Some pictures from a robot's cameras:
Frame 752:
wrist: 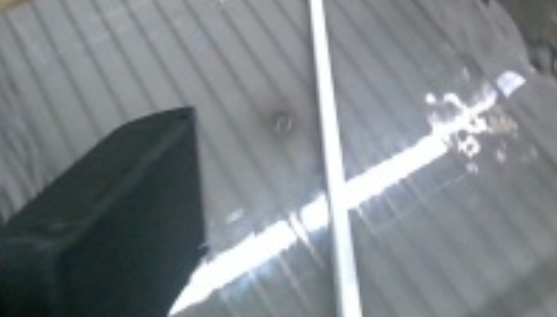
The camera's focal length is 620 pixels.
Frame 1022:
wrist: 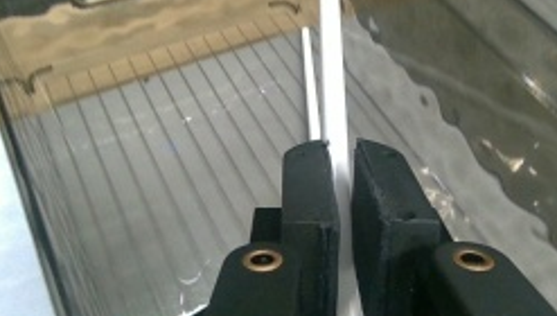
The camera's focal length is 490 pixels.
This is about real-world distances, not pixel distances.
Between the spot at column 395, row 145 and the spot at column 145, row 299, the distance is 12.9 centimeters.
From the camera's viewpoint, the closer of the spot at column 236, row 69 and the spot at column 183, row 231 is the spot at column 183, row 231.
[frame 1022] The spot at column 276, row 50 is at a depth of 26.1 centimeters.
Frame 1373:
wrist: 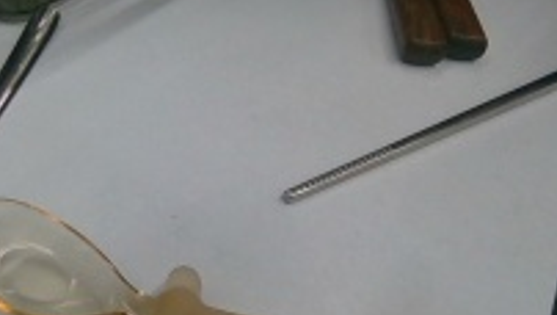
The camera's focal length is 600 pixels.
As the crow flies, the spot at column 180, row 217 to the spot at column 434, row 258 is 7.3 centimeters.
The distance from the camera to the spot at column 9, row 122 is 18.3 centimeters.
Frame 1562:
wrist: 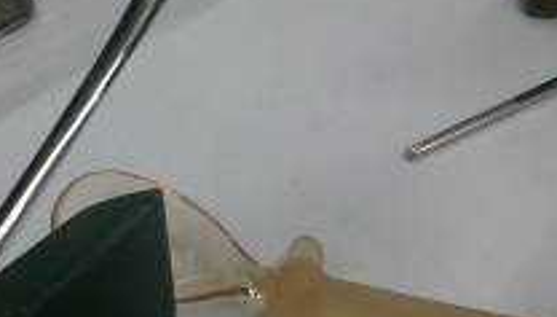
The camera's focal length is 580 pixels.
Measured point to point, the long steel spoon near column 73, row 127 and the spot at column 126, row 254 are 10.5 centimeters apart.
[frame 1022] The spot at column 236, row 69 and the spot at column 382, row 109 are 7.7 centimeters apart.
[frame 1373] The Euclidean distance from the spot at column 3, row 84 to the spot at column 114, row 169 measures 5.4 centimeters.
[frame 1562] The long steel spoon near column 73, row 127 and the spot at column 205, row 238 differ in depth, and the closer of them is the spot at column 205, row 238.
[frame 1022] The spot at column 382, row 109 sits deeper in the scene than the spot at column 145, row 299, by 5.4 centimeters.
